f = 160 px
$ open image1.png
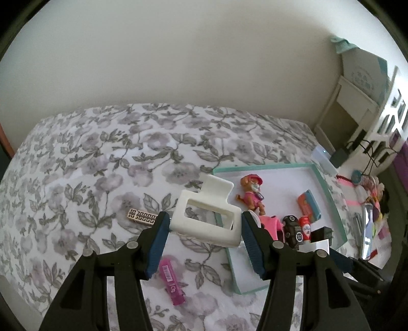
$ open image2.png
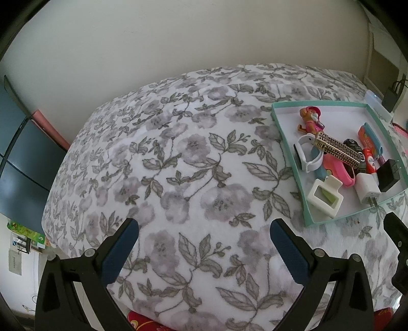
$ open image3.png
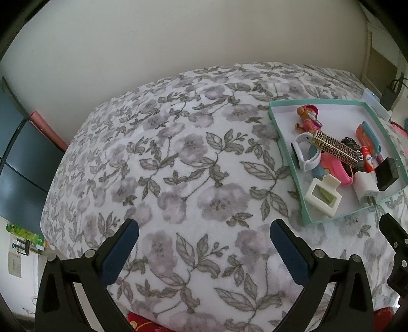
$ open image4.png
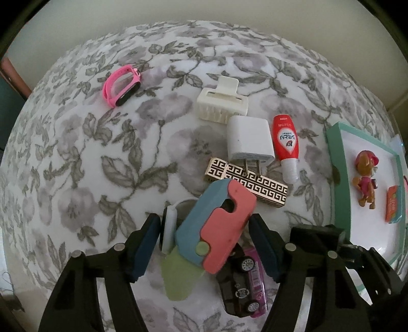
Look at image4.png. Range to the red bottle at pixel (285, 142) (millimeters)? 142mm
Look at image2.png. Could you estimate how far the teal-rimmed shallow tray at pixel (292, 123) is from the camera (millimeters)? 259mm
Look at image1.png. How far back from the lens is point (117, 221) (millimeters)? 245mm
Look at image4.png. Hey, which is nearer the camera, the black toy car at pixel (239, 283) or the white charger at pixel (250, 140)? the black toy car
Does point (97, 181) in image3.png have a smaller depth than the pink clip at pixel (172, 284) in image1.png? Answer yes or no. no
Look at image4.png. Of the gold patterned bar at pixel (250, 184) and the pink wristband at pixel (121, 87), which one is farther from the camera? the pink wristband
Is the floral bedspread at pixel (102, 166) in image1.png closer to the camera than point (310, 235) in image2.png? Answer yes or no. no
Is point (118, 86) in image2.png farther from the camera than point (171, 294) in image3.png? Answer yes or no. yes
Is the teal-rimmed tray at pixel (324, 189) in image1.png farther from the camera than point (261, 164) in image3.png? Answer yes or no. yes
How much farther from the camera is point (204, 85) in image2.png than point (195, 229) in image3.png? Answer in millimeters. 193mm
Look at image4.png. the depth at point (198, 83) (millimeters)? 182mm
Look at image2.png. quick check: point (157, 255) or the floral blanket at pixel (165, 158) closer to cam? point (157, 255)
